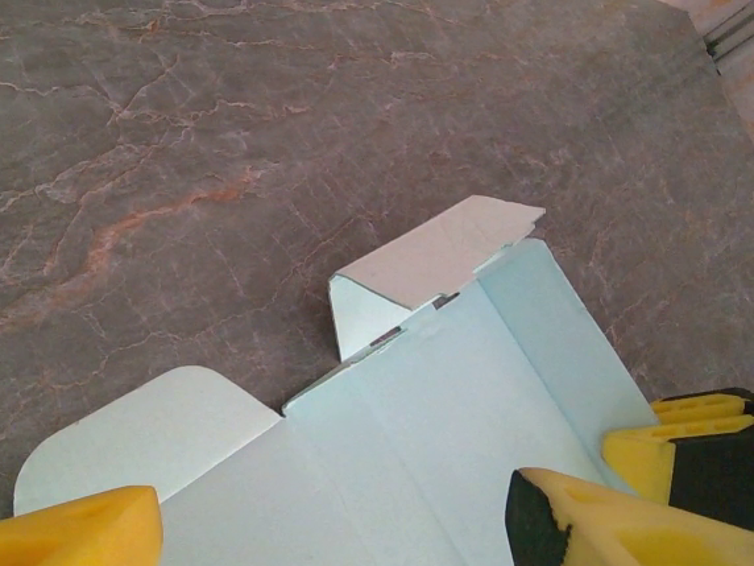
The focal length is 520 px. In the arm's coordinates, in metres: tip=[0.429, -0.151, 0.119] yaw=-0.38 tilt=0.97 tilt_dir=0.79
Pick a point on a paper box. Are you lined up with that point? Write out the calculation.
Paper box: at (438, 422)
Going straight down, the gripper lands at: (187, 511)
Offset right in the picture ≈ 0.111 m
Offset up in the picture ≈ 0.039 m
Picture right, in the arm's axes = (cos(yaw), sin(yaw)) = (cos(-0.38), sin(-0.38)) = (0.929, -0.371)
Picture up, in the arm's axes = (-sin(yaw), cos(yaw)) = (0.371, 0.929)
Move = offset right * picture right + offset up * picture up = 0.111 * (0.929, -0.371) + 0.039 * (0.371, 0.929) = (0.118, -0.005) m
New position = tip + move = (0.429, -0.151) + (0.118, -0.005) = (0.547, -0.156) m
Distance to move = sqrt(0.118^2 + (-0.005)^2) = 0.118 m
Lined up (within 0.02 m)? 0.118 >= 0.02, so no
